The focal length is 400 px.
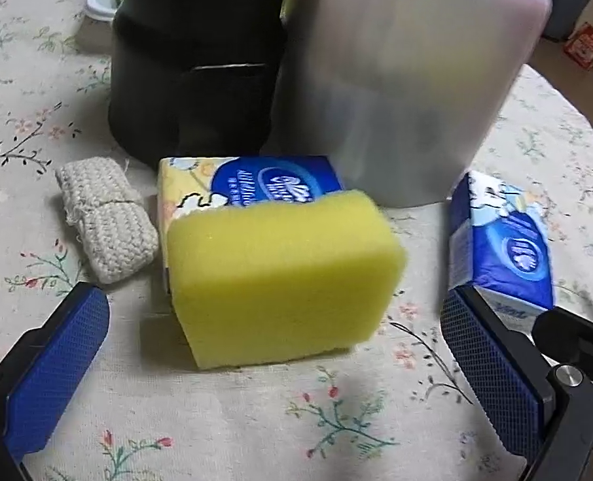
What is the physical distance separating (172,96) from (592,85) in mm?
2726

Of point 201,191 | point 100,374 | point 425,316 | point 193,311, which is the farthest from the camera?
point 425,316

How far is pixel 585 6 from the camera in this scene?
187.3 cm

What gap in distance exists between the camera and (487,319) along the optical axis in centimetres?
9.4

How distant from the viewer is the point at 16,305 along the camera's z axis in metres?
0.12

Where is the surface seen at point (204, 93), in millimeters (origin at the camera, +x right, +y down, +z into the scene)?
(-36, -57, 147)

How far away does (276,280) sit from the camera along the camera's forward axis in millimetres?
103

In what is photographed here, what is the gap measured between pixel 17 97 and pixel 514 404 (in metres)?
0.26

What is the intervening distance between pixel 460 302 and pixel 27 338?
0.11 meters

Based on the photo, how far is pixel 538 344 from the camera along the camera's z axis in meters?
0.13

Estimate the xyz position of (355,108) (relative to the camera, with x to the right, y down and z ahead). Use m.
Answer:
(0.024, -0.052, 0.153)

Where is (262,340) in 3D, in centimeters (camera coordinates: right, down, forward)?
(-1.0, 3.1, 12.2)

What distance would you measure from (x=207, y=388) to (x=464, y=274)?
0.12 meters

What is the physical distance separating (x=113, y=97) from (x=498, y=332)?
0.597 feet

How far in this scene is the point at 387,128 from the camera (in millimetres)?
160

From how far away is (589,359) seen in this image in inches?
4.23

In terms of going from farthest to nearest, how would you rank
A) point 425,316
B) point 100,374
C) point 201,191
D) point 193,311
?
point 425,316 → point 201,191 → point 100,374 → point 193,311

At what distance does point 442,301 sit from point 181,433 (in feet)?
0.41

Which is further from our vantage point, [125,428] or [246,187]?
[246,187]

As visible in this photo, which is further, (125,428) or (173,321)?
(173,321)

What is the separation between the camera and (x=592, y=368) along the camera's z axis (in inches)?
4.17

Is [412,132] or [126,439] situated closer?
[126,439]

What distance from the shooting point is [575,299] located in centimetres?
20.0
